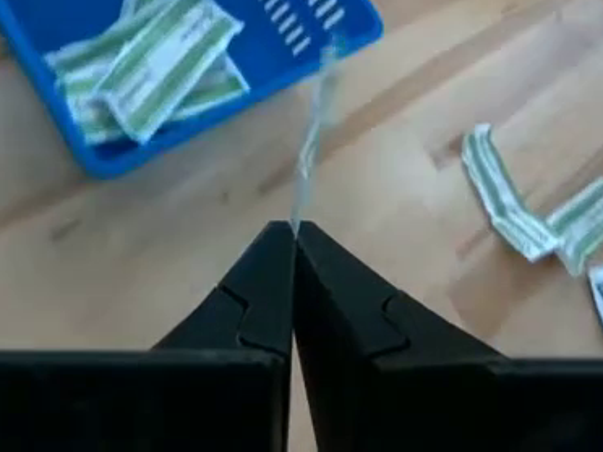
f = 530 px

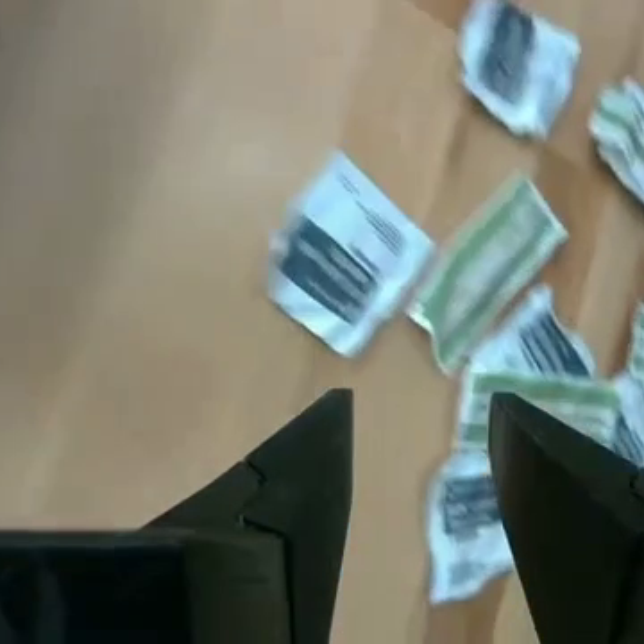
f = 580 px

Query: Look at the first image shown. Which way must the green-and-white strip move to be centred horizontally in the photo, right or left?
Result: right
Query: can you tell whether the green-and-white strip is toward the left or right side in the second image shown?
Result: right
